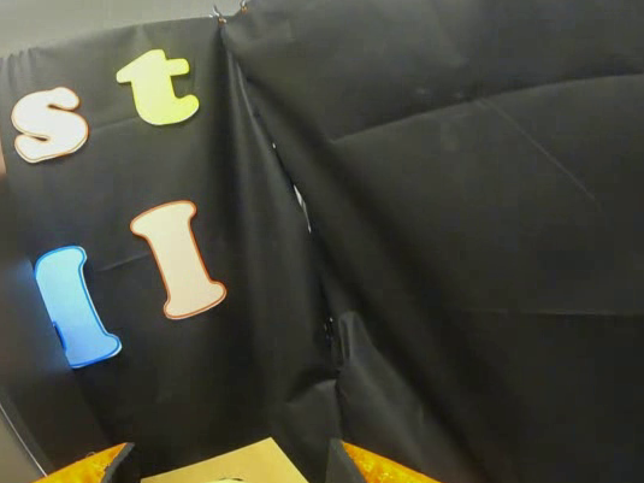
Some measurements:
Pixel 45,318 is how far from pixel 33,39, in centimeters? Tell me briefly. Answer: The straight-line distance between pixel 33,39 and pixel 45,318 is 90.5 cm.
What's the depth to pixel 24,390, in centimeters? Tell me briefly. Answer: Pixel 24,390 appears at a camera distance of 28.0 cm.
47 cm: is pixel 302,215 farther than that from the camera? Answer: yes
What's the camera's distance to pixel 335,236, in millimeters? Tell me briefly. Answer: Pixel 335,236 is at a depth of 821 mm.
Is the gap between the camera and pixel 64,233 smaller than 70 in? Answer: yes
